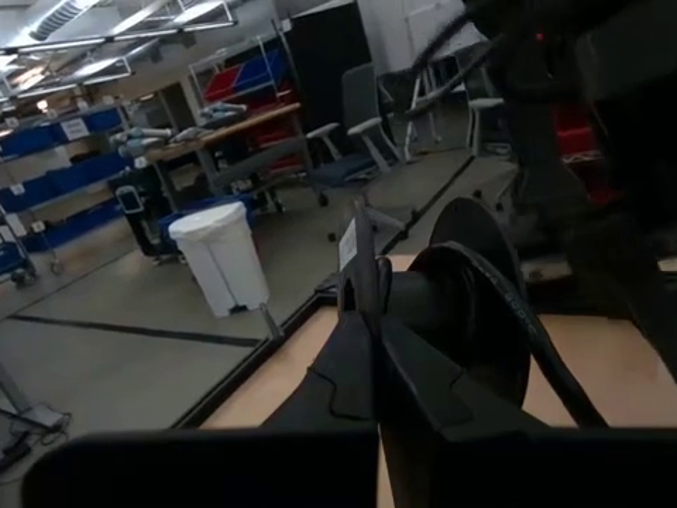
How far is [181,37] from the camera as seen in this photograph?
18.482 feet

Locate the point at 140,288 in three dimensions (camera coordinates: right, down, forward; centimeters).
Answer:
(-164.1, 28.7, 376.8)

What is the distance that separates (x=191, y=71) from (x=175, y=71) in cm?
22.2

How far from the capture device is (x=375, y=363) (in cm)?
8.4

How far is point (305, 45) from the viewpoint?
4.40 meters

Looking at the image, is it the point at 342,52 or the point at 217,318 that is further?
the point at 342,52

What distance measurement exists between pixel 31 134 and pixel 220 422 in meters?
5.46

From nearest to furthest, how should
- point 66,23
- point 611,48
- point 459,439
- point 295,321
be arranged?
1. point 459,439
2. point 611,48
3. point 295,321
4. point 66,23

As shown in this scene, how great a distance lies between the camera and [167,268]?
404.7 cm

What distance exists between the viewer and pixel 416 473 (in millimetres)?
74

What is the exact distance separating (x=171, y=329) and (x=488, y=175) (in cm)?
260.9

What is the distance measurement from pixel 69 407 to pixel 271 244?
190.2 centimetres

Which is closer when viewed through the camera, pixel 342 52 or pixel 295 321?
pixel 295 321

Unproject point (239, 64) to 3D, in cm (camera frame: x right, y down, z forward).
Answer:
(-107.3, -204.6, 492.3)

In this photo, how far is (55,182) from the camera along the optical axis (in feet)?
15.86

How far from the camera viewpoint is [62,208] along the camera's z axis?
4.91 m

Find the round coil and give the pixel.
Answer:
(452,305)

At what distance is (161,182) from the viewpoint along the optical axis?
374.9 cm
